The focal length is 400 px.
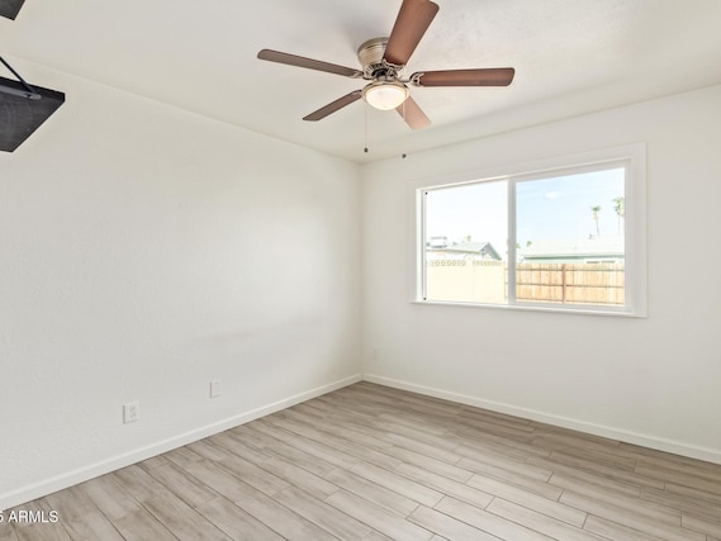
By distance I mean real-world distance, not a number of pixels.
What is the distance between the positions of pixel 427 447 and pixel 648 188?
246cm

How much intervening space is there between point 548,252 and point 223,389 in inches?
115

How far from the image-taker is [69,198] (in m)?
2.47

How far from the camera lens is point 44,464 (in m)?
2.37

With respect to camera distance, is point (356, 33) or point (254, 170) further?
point (254, 170)

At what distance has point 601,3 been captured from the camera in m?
1.76

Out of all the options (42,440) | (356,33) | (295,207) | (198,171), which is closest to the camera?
(356,33)

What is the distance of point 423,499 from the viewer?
2.23 m

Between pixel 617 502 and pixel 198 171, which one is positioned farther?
pixel 198 171

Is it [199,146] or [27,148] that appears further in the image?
[199,146]

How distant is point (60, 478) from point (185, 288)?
4.40 ft

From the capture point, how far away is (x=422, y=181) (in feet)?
13.2

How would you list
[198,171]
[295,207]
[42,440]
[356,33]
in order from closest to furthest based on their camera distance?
[356,33] → [42,440] → [198,171] → [295,207]

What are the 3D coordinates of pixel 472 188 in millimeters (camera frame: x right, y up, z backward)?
(1094, 805, -3828)

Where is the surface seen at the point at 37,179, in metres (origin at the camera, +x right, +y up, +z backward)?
(-1.87, 0.53, -2.36)

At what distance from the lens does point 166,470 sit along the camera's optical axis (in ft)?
8.56

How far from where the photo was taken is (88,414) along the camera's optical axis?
2.53m

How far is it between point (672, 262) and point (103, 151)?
3.89m

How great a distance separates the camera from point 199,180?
3.09 m

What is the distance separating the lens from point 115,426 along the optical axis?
8.70 feet

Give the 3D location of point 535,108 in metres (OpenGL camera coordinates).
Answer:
(1.32, 1.22, -2.92)

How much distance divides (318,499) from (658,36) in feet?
10.2

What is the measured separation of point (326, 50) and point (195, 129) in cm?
140
